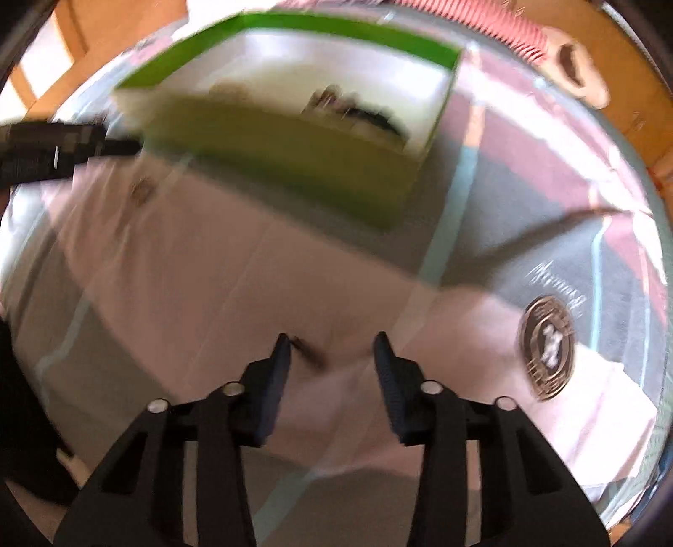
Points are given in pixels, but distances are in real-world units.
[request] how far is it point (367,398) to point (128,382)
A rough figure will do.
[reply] 152 millimeters
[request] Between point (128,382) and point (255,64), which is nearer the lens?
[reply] point (128,382)
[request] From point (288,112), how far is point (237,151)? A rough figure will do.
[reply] 62 millimeters
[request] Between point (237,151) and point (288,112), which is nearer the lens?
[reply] point (288,112)
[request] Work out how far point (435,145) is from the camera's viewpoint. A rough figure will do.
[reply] 194 millimeters
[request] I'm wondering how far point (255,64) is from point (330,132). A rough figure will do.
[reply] 253 millimeters
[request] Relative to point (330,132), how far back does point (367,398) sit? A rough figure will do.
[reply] 22 millimeters
